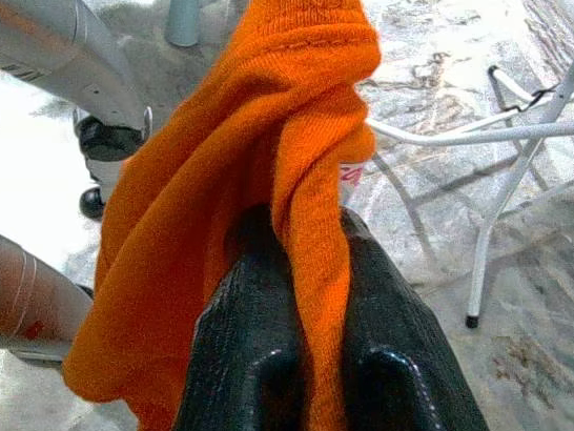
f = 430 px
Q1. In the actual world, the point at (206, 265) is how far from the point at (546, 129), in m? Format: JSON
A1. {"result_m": 0.794}

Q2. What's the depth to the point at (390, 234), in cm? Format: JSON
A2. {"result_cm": 98.8}

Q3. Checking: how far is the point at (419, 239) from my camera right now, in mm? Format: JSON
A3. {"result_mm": 1002}

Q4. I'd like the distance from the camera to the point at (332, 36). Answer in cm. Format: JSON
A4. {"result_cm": 6.8}

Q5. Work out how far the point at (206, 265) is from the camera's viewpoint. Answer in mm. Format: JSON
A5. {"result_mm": 92}

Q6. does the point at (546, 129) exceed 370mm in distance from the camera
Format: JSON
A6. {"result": true}

